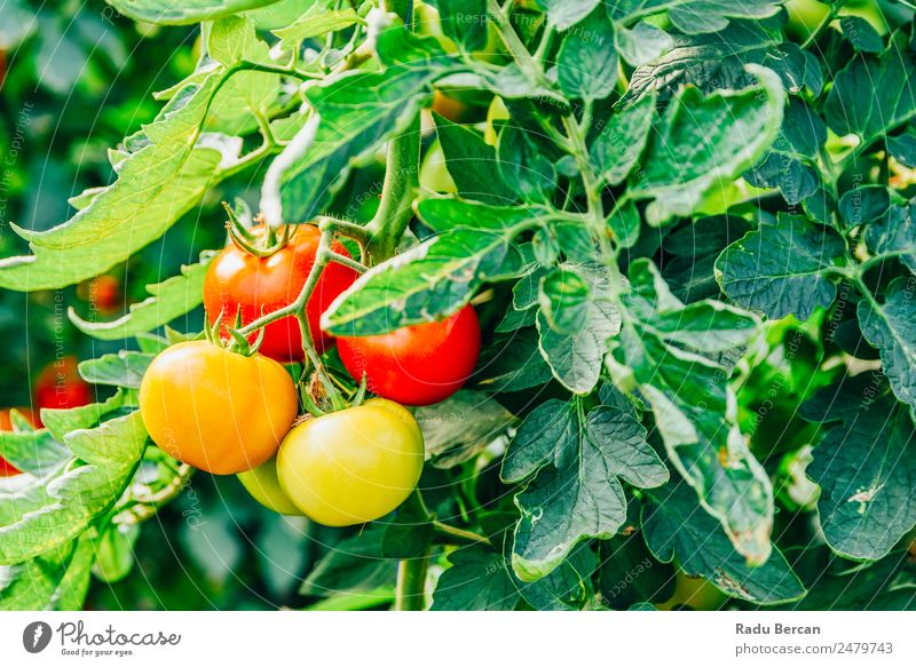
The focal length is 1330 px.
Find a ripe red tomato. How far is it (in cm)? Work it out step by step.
Location: (275, 291)
Opposite edges: (204, 293), (355, 279)
Size in the image = √((355 − 204)² + (293 − 279)²) = 152 px
Actual size ≈ 7.2 cm
Depth = focal length × actual size / size in the image = 1330 × 7.2 / 152 = 63.0 cm
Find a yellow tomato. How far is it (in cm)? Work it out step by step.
Location: (216, 406)
Opposite edges: (140, 390), (292, 421)
Size in the image = √((292 − 140)² + (421 − 390)²) = 155 px
Actual size ≈ 6.9 cm
Depth = focal length × actual size / size in the image = 1330 × 6.9 / 155 = 59.2 cm
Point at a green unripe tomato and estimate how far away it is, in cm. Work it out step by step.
Location: (352, 462)
Opposite edges: (283, 489), (421, 436)
Size in the image = √((421 − 283)² + (489 − 436)²) = 148 px
Actual size ≈ 6.6 cm
Depth = focal length × actual size / size in the image = 1330 × 6.6 / 148 = 59.3 cm
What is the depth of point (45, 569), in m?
0.69
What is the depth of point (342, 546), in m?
0.77
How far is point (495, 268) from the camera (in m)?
0.50
